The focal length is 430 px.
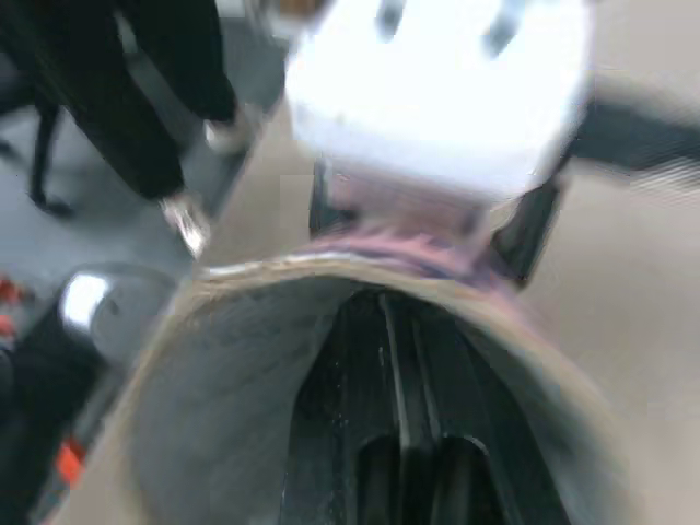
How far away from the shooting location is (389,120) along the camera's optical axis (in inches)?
2.80

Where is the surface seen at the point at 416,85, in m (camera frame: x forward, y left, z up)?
(0.070, -0.011, 0.030)

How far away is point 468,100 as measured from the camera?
2.72 inches

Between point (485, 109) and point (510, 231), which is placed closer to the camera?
point (485, 109)

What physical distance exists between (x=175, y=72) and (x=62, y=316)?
74.6 cm

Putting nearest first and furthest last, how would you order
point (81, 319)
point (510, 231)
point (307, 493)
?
point (307, 493)
point (510, 231)
point (81, 319)

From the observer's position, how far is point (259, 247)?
215 millimetres

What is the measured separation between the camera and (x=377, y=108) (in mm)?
71

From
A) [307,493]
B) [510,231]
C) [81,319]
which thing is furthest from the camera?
[81,319]

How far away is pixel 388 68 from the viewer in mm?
71

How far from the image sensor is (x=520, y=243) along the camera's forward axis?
0.12 m

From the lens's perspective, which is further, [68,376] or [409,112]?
[68,376]

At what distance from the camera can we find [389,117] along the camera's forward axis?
0.07m

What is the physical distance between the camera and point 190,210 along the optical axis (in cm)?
98.7

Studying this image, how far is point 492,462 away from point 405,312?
0.088 feet

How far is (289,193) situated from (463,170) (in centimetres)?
16.2

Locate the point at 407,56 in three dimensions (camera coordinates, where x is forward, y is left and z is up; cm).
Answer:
(7.0, -0.9, 3.5)

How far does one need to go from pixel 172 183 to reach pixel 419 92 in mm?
959

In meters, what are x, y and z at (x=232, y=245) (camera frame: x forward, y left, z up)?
(0.218, 0.060, 0.010)

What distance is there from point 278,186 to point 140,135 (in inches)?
29.34

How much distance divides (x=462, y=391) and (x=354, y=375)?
0.02 meters

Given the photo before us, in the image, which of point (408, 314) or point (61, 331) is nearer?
point (408, 314)

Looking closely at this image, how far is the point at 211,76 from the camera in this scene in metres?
0.92
